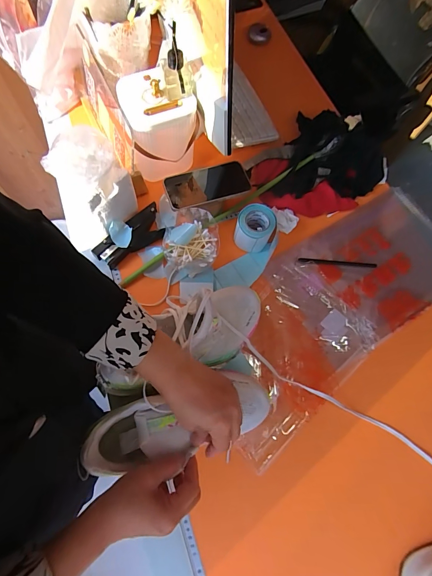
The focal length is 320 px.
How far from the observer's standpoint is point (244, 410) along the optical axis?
45.3 cm

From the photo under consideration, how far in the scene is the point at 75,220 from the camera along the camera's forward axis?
0.532m

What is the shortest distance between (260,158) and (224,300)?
0.337 metres

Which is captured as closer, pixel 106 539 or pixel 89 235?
pixel 106 539

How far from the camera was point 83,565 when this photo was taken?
0.988ft

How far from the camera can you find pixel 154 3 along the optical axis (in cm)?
41.0

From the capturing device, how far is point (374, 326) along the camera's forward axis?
569 mm

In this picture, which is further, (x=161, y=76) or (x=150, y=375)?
(x=161, y=76)

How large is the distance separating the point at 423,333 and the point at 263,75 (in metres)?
0.728

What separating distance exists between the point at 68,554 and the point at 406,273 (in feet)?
2.160

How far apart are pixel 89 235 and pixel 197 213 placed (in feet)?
0.659

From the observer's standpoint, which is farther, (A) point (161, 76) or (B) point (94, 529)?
(A) point (161, 76)

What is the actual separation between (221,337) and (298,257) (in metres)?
0.232

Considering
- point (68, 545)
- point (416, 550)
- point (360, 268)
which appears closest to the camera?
point (68, 545)

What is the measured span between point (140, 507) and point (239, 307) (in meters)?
0.280

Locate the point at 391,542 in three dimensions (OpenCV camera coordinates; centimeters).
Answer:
(24.3, 35.7, 48.2)

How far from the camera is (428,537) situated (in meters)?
0.487

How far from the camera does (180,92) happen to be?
51.7 cm

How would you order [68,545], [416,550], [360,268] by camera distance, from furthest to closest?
1. [360,268]
2. [416,550]
3. [68,545]

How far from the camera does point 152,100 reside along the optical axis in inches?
20.63

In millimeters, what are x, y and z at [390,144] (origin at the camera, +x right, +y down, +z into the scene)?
(831, -701, 1593)

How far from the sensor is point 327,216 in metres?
0.655

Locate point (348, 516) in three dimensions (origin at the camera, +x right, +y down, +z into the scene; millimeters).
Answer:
(189, 330, 491)
